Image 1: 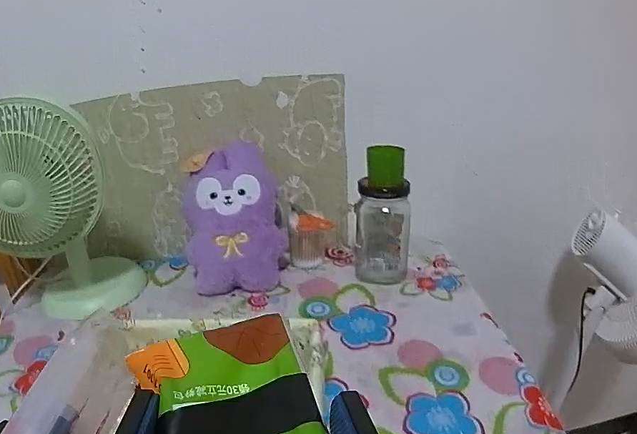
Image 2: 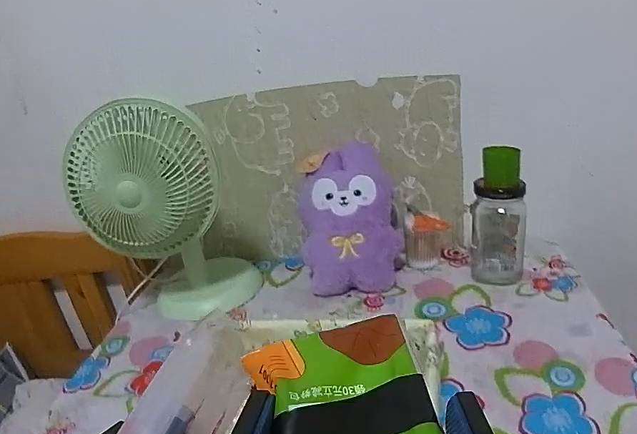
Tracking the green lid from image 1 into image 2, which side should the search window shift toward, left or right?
right

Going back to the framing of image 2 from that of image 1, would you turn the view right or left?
left

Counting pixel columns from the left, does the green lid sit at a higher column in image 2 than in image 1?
yes

